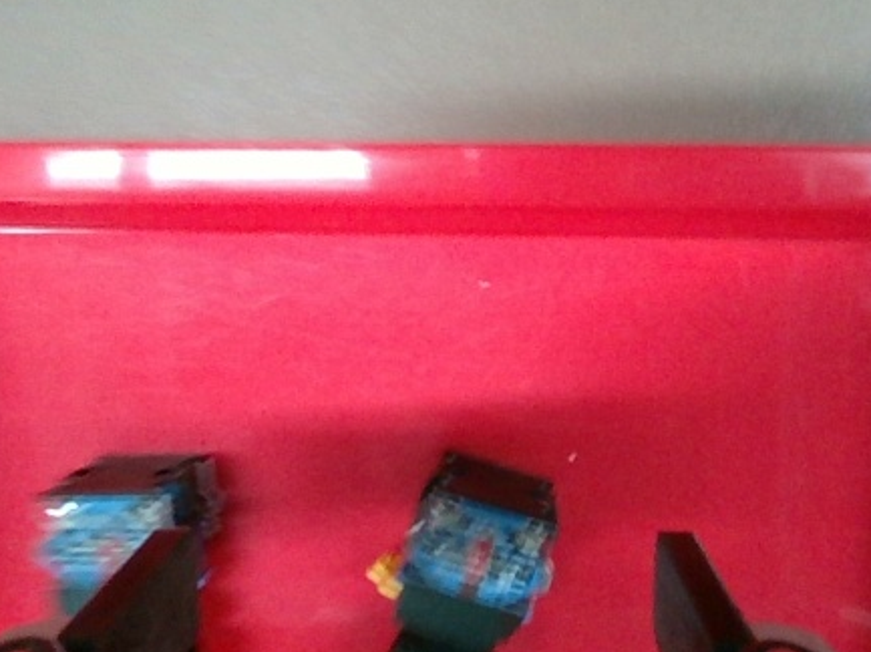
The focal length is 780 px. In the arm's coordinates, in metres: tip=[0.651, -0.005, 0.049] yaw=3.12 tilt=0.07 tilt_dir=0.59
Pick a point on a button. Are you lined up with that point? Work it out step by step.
Button: at (473, 548)
Where the gripper would land: (438, 528)
Offset right in the picture ≈ 0.009 m
Offset up in the picture ≈ -0.005 m
Picture right, in the arm's axes = (cos(yaw), sin(yaw)) = (cos(3.12), sin(3.12)) = (-1.000, 0.022)
Picture up, in the arm's axes = (-sin(yaw), cos(yaw)) = (-0.022, -1.000)
Move = offset right × picture right + offset up × picture up = 0.009 × (-1.000, 0.022) + (-0.005) × (-0.022, -1.000) = (-0.009, 0.005) m
New position = tip + move = (0.651, -0.005) + (-0.009, 0.005) = (0.642, 0.000) m
Distance to move = √((-0.009)² + 0.005²) = 0.010 m
Lined up (within 0.02 m)? 0.010 < 0.02, so yes
